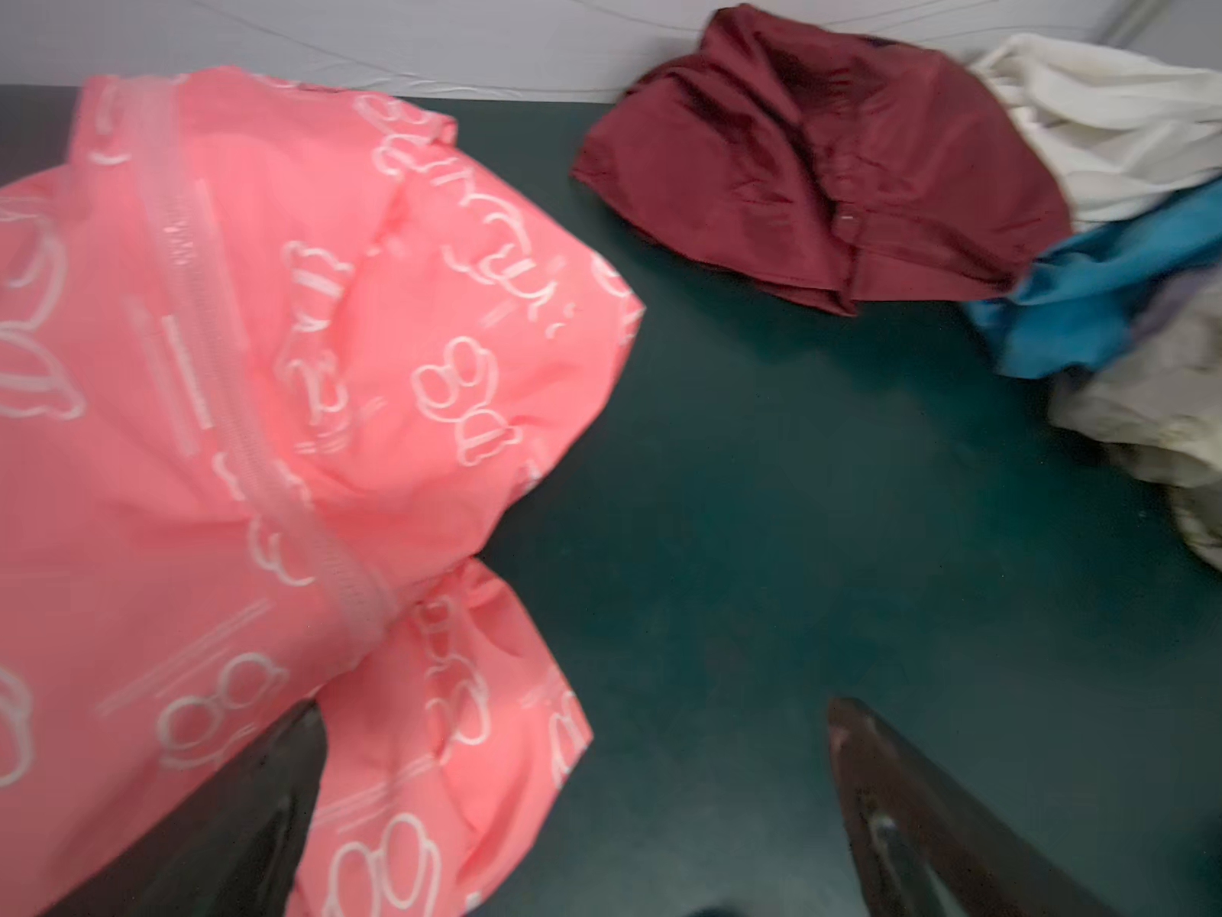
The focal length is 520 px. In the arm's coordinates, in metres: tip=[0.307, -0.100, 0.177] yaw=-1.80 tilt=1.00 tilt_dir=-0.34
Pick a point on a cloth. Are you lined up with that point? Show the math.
Cloth: pixel (820, 160)
Going straight down, the gripper lands at: (517, 756)
Error right in the picture ≈ 0.202 m
Error up in the picture ≈ 0.357 m
Picture right, in the arm's axes = (cos(yaw), sin(yaw)) = (cos(-1.80), sin(-1.80)) = (-0.227, -0.974)
Picture up, in the arm's axes = (-sin(yaw), cos(yaw)) = (0.974, -0.227)
Move = error right × picture right + error up × picture up = 0.202 × (-0.227, -0.974) + 0.357 × (0.974, -0.227) = (0.302, -0.278) m
New position = tip + move = (0.307, -0.100) + (0.302, -0.278) = (0.609, -0.378) m
Length of the move = √(0.302² + (-0.278)²) = 0.410 m
Lined up (within 0.02 m)? 0.410 ≥ 0.02, so no
